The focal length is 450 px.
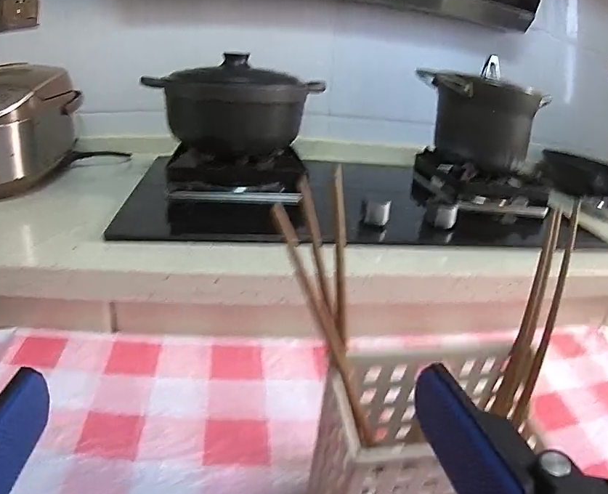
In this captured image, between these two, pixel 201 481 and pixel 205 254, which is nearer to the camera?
pixel 201 481

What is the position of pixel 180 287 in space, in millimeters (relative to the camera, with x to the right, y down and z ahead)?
(-128, 42, 453)

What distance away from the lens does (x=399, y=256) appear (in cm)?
53.4

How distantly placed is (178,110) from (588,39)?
1.18 m

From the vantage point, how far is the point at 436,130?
31.15 inches

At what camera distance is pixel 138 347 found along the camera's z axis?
1.545ft

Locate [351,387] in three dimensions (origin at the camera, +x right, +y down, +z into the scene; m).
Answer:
(0.027, 0.076, 0.234)

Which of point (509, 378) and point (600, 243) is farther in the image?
point (600, 243)

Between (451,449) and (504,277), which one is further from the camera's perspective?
(504,277)

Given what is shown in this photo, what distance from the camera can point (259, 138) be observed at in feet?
2.13

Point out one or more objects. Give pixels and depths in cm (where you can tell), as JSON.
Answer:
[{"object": "white perforated utensil holder", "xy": [387, 488], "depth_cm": 19.9}, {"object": "red-checked tablecloth", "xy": [162, 466], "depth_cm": 32.4}, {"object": "black hob", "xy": [351, 212]}]

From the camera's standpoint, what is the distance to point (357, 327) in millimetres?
524

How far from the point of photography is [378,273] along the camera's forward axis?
0.49 meters

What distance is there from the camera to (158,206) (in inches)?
24.03

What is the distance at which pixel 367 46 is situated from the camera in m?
0.96

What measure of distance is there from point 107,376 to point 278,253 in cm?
23.3

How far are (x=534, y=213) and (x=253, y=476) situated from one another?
66.6cm

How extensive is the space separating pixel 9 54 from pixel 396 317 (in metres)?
1.00
